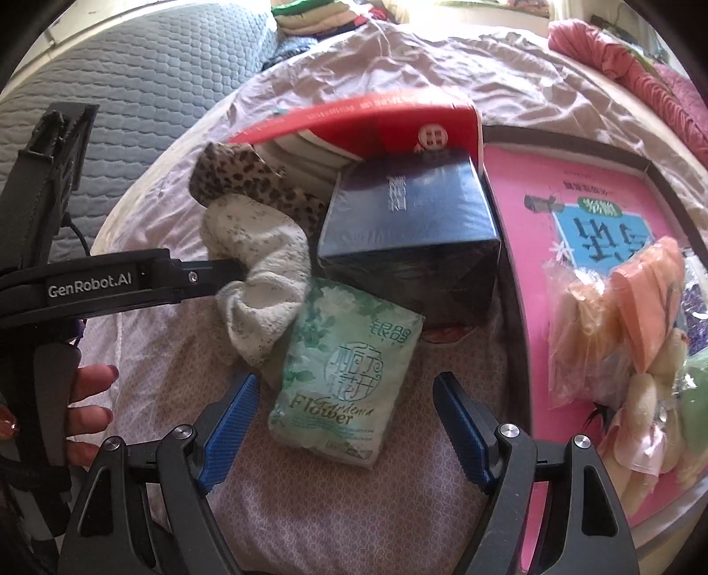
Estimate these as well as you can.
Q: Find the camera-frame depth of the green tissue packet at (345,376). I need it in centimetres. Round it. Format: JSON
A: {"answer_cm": 10}
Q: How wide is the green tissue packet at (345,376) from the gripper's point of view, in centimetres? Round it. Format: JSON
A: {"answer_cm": 5}
